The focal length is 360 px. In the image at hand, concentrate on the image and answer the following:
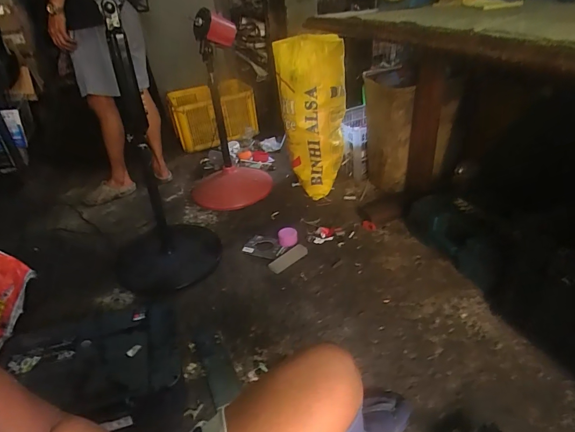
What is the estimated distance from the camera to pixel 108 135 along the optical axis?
175.8cm

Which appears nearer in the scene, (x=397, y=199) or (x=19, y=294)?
(x=19, y=294)

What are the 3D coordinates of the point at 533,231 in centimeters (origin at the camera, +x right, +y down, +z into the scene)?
(70.1, 4.5, 103.2)

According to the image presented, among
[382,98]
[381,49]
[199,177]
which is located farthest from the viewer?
[381,49]

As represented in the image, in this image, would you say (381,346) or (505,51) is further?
(381,346)

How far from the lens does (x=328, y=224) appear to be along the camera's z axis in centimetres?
148.4

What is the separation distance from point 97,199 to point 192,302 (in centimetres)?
95.3

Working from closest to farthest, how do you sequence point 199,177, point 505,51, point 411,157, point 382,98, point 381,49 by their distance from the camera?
1. point 505,51
2. point 382,98
3. point 411,157
4. point 199,177
5. point 381,49

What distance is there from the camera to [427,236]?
1308 millimetres

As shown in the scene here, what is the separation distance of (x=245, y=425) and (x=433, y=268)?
3.186 ft

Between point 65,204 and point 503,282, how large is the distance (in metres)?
1.932

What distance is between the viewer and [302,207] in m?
1.588

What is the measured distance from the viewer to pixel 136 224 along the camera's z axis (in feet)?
5.246

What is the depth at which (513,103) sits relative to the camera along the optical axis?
141.9 cm

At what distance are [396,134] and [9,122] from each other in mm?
2192

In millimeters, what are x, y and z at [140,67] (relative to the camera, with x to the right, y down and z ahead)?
(-721, -724, 1771)

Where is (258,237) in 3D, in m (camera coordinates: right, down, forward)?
(-0.114, 0.083, 1.417)

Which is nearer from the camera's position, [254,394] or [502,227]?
[254,394]

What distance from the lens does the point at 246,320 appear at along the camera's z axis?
3.651ft

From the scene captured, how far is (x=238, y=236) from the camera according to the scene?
1.415 m

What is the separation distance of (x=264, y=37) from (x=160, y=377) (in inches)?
84.53

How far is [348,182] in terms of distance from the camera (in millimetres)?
1771

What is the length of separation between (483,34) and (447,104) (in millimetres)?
711
